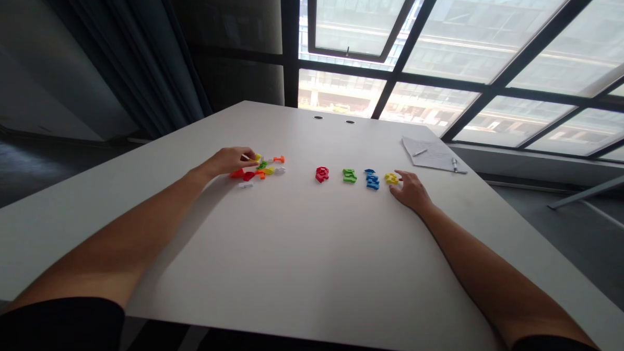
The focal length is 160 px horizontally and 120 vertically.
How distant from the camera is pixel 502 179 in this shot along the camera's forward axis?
5.633 ft

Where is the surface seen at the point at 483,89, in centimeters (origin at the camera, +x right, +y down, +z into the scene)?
(140.8, -93.4, 125.8)

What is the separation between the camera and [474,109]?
1412 millimetres

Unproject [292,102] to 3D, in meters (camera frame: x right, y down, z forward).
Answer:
(-0.178, -0.922, 1.564)

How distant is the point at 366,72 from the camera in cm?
119.1

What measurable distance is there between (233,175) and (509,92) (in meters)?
2.188

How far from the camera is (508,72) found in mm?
1145

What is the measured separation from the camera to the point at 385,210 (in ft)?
1.338

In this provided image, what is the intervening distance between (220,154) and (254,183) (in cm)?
12.9

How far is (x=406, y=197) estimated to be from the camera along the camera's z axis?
1.410 ft

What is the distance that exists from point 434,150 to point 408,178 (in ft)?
1.524

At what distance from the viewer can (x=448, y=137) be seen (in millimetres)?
1648

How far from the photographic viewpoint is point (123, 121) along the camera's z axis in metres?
1.772

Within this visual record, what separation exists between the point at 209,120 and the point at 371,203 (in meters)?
0.844

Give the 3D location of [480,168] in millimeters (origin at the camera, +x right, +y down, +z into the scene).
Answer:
(1757, -92, 1594)

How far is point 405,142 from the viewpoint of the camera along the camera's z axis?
0.799 meters
